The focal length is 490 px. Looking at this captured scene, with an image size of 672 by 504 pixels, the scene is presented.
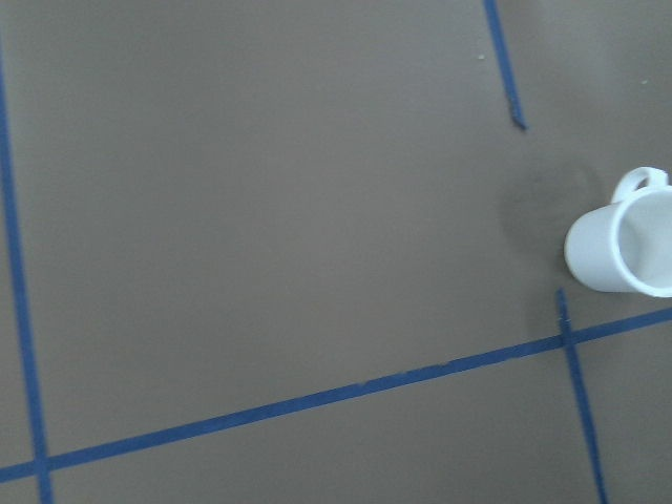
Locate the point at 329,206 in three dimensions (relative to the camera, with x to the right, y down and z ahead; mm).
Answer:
(-5, -36, 368)

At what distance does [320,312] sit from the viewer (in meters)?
0.360

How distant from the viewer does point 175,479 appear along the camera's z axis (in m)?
0.341

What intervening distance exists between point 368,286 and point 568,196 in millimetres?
176

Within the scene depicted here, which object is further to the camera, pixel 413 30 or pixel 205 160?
pixel 413 30

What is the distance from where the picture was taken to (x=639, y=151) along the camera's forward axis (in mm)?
395

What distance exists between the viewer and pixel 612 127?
39.5 cm

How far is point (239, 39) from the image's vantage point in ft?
1.224

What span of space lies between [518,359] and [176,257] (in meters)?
0.267

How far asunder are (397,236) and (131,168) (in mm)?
203

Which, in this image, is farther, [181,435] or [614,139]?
[614,139]

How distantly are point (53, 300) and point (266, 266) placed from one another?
151 millimetres

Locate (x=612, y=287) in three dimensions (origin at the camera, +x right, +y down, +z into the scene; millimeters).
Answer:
(198, 24, 349)

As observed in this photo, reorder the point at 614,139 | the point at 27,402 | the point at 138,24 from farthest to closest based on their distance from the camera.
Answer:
the point at 614,139 > the point at 138,24 > the point at 27,402

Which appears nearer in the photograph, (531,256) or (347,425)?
(347,425)

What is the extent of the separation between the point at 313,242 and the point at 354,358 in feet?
0.300

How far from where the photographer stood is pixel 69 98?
0.357 m

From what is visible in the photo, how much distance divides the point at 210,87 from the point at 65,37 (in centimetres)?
11.3

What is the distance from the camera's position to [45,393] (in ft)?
1.109

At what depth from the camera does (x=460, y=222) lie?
0.376 meters

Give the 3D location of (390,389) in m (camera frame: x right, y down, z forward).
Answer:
(0.040, 0.100, 0.361)

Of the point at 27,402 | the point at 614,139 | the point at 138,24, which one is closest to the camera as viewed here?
the point at 27,402

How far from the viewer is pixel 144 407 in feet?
1.125
